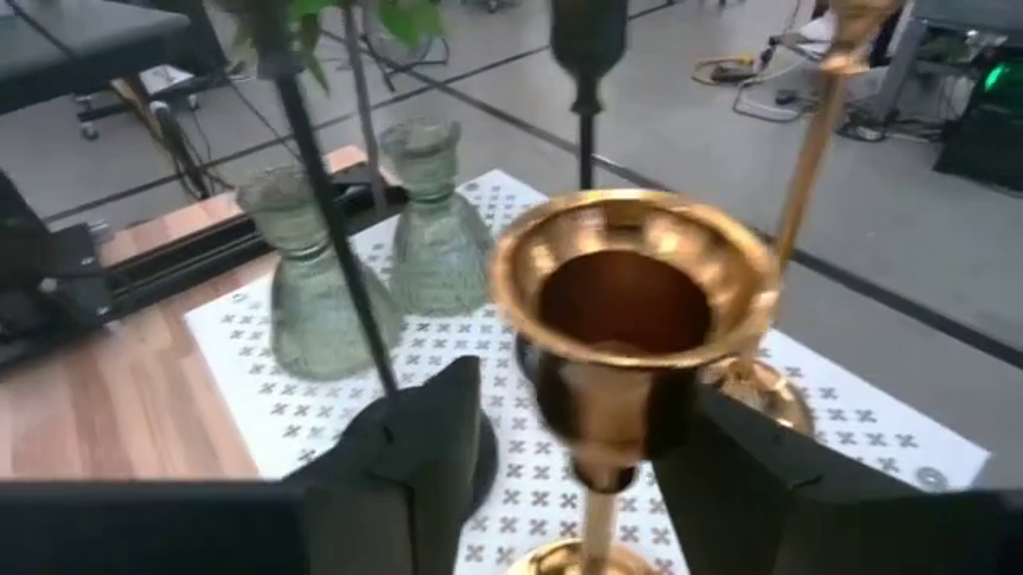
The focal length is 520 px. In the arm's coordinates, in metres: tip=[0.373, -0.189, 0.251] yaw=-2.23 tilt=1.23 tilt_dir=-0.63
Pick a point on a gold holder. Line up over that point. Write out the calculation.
Gold holder: pixel (624, 320)
Where the gripper would land: (563, 379)
Offset right in the picture ≈ 0.010 m
Offset up in the picture ≈ -0.005 m (measured parallel to the ground, though from here the point appears above the landing spot)
Picture right, in the arm's axes = (cos(yaw), sin(yaw)) = (cos(-2.23), sin(-2.23)) = (-0.612, -0.790)
Picture up, in the arm's axes = (-sin(yaw), cos(yaw)) = (0.790, -0.612)
Move = offset right × picture right + offset up × picture up = 0.010 × (-0.612, -0.790) + (-0.005) × (0.790, -0.612) = (-0.010, -0.005) m
New position = tip + move = (0.373, -0.189) + (-0.010, -0.005) = (0.363, -0.194) m
Distance to move = √((-0.010)² + (-0.005)²) = 0.011 m
Lined up to begin with (within 0.02 m)? 0.011 < 0.02, so yes
